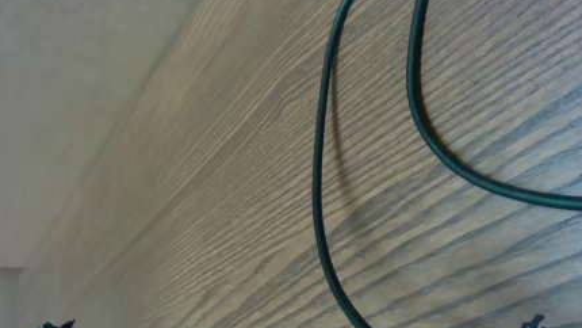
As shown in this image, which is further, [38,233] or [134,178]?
[38,233]

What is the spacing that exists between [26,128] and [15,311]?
2.048 ft

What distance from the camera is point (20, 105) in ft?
1.610

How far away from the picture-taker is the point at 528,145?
0.515 ft

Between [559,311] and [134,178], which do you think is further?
[134,178]

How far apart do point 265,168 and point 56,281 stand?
22.57 inches

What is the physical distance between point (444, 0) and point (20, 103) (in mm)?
468

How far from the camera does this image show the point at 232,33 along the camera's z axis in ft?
1.138

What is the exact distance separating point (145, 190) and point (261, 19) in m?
0.219

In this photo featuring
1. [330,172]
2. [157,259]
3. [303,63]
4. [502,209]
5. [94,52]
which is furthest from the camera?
[94,52]

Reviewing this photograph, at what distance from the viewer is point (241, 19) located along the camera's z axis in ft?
1.103

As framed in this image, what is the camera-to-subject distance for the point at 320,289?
226 millimetres

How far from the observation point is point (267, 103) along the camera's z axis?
0.960 feet

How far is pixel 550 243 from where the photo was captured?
5.73 inches

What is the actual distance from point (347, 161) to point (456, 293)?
0.282ft

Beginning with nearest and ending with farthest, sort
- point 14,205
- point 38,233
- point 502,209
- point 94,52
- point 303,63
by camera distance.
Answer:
point 502,209 < point 303,63 < point 94,52 < point 14,205 < point 38,233

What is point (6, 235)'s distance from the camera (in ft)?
2.468

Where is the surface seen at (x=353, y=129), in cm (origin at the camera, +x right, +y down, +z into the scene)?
(3.2, -1.7, 22.7)

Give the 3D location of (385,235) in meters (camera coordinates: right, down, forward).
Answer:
(0.043, 0.033, 0.200)

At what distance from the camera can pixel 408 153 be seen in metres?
0.198

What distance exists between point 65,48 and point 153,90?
0.291 feet

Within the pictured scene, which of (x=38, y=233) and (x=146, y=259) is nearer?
(x=146, y=259)

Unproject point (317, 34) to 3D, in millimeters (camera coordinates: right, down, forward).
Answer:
(16, -75, 262)
